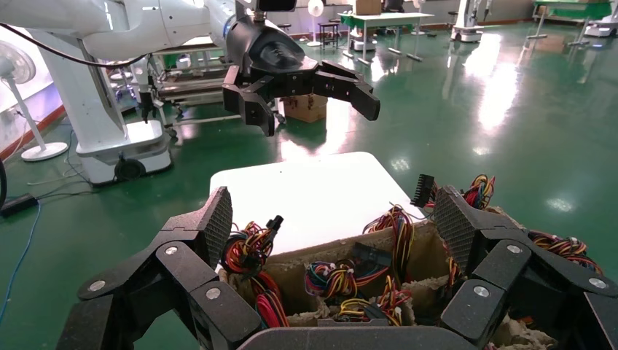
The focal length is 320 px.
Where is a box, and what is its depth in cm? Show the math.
Position in the image: (305, 106)
Endpoints: (284, 108), (326, 108)
Span in the image = 326 - 284 = 42 px
Real span ≈ 45.6 cm
Depth = focal length × real span / span in the image = 320 × 45.6 / 42 = 347.4 cm
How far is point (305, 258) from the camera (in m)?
0.413
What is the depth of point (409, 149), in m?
2.761
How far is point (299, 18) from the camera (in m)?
6.641
